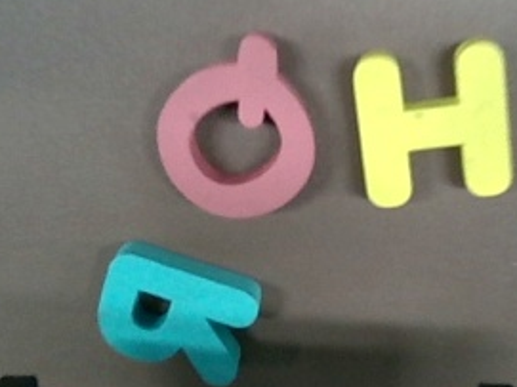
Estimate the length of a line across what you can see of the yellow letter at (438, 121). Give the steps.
Physical size ≈ 2.9 cm
Opposite edges: (360, 131), (508, 114)
Size in the image = √((508 − 360)² + (131 − 114)²) = 149 px
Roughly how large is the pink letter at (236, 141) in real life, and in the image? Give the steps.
Physical size ≈ 3.2 cm
Opposite edges: (202, 70), (270, 211)
Size in the image = √((270 − 202)² + (211 − 70)²) = 157 px
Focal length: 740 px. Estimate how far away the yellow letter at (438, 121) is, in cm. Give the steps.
Depth = focal length × physical size ÷ size in the image = 740 × 2.9 ÷ 149 = 14.4 cm
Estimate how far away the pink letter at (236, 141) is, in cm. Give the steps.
Depth = focal length × physical size ÷ size in the image = 740 × 3.2 ÷ 157 = 15.1 cm
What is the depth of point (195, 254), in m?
0.164
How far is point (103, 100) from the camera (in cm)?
15.6
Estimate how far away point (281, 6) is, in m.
0.148
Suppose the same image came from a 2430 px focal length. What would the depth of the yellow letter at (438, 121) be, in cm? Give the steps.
Depth = focal length × physical size ÷ size in the image = 2430 × 2.9 ÷ 149 = 47.3 cm
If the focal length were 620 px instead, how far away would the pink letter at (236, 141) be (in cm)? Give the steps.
Depth = focal length × physical size ÷ size in the image = 620 × 3.2 ÷ 157 = 12.6 cm
